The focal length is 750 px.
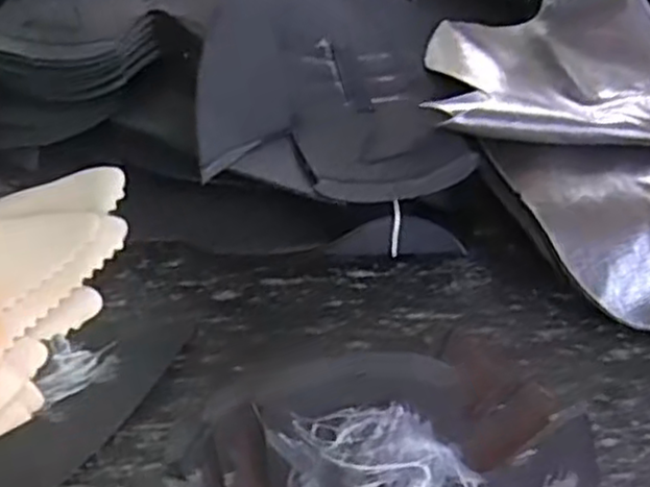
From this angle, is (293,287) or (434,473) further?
(293,287)

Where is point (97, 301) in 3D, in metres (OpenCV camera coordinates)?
(-0.110, 0.028, 0.358)

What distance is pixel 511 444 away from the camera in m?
0.325

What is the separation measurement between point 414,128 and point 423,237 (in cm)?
5.8

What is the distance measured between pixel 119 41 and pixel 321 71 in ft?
0.348

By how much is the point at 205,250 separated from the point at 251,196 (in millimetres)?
40

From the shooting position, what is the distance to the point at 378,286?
0.388 metres

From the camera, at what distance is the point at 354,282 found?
388 millimetres

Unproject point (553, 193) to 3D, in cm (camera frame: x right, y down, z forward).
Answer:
(11.6, -2.5, 38.6)

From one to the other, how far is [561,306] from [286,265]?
145 millimetres

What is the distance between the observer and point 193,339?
1.165 ft

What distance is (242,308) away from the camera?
37.1 cm

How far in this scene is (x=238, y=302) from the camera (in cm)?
37.2

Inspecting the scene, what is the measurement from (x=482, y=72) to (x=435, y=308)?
15.0 cm

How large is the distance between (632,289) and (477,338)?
0.279ft

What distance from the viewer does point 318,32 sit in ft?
1.335

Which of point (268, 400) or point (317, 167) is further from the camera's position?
point (317, 167)

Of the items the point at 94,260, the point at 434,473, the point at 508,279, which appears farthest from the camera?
the point at 508,279

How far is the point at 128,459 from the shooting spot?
320 mm

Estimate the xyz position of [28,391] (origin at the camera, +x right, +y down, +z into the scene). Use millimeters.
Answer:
(-127, 64, 316)

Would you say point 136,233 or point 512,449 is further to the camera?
point 136,233

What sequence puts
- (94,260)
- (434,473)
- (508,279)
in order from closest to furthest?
(434,473) → (94,260) → (508,279)

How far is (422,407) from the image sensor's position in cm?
32.0
